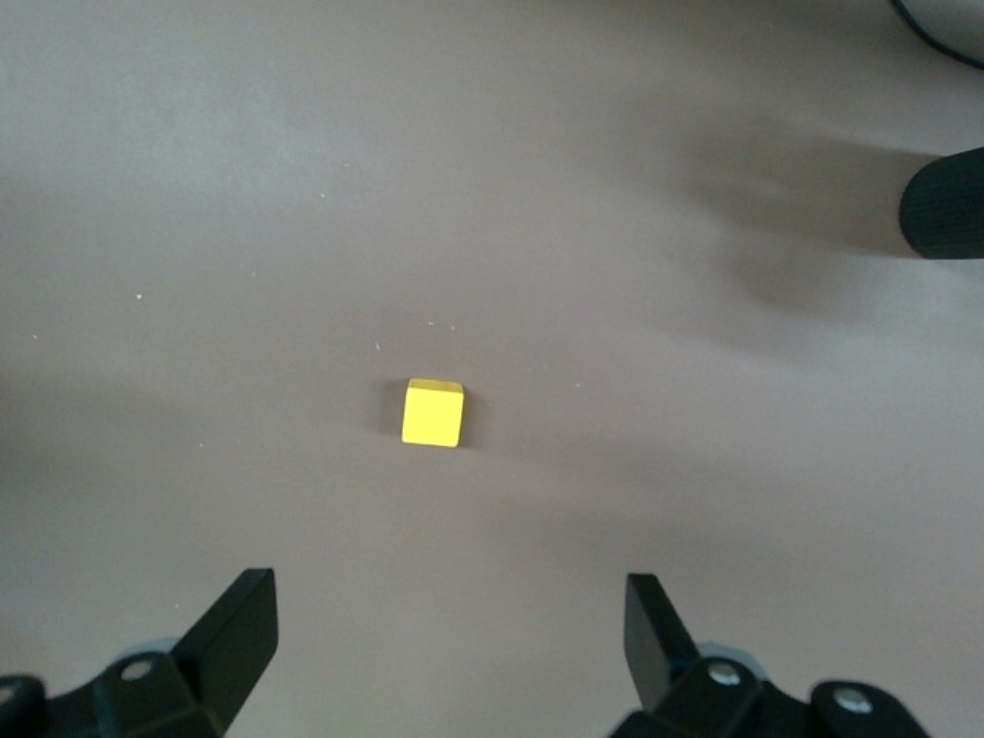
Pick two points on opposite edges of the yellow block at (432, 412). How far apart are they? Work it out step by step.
Real size ≈ 5.1 cm
Endpoints: (404, 409), (462, 416)
Size in pixels = √((462 − 404)² + (416 − 409)²) = 58 px
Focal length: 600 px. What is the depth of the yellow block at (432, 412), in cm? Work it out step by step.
Depth = focal length × real size / size in pixels = 600 × 5.1 / 58 = 52.8 cm
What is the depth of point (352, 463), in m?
0.575
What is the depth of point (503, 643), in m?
0.615
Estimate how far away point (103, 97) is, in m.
0.510
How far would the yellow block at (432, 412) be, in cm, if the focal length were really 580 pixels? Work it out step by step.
Depth = focal length × real size / size in pixels = 580 × 5.1 / 58 = 51.0 cm
